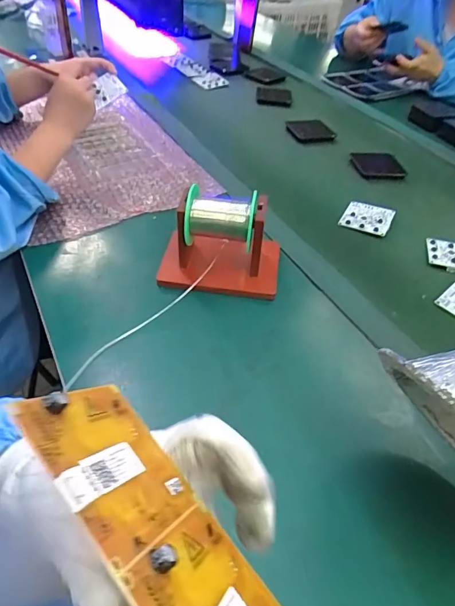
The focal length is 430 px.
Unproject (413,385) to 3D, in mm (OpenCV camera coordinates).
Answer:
(139, 62, 320)

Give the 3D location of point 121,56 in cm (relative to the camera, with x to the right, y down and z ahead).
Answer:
(-30.5, -70.9, 122.7)

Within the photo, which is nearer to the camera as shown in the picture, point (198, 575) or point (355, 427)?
point (198, 575)

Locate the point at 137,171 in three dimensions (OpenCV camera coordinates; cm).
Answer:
(-14.0, -20.5, 66.7)

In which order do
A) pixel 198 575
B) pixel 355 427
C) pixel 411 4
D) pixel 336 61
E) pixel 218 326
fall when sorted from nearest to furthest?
pixel 198 575 < pixel 355 427 < pixel 218 326 < pixel 411 4 < pixel 336 61

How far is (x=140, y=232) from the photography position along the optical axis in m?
0.573

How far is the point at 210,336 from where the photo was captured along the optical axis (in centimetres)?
45.2

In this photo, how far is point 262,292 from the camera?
1.608ft

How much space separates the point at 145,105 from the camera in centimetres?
87.9

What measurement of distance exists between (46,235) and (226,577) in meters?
0.493

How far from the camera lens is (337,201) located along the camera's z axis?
26.52 inches

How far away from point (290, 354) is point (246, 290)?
9.7cm

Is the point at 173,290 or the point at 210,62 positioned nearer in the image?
the point at 173,290

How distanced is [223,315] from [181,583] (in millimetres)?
332

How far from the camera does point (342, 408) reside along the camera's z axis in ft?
1.293

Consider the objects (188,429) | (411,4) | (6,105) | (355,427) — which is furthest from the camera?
(411,4)

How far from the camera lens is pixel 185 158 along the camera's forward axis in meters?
0.716

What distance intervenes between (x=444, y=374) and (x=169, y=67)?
114.7 cm

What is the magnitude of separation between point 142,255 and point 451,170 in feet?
1.881

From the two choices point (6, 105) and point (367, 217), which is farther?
point (6, 105)

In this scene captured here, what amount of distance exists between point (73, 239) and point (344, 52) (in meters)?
1.144

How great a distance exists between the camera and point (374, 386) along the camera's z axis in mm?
412

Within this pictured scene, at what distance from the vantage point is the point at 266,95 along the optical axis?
944 millimetres
